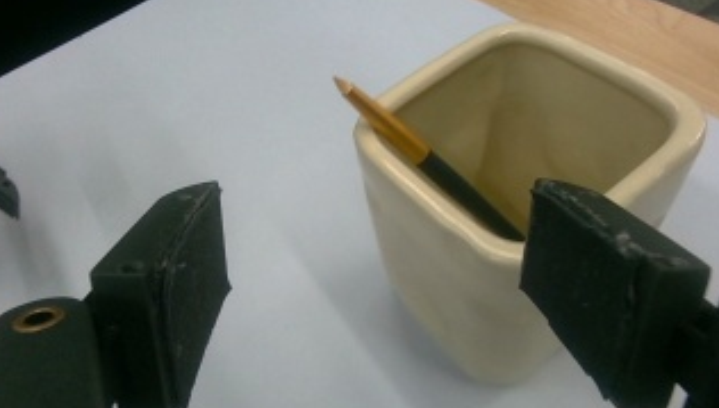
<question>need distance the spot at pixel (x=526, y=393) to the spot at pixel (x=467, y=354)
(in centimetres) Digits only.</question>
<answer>4.0</answer>
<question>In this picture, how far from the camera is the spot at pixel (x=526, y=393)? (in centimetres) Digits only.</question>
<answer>20.6</answer>
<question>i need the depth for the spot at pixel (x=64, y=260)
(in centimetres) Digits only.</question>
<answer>28.7</answer>
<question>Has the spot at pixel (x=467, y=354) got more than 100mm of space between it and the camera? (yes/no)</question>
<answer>yes</answer>
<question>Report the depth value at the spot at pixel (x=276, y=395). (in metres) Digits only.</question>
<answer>0.220</answer>
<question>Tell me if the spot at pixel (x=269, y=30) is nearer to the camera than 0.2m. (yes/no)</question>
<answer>no</answer>
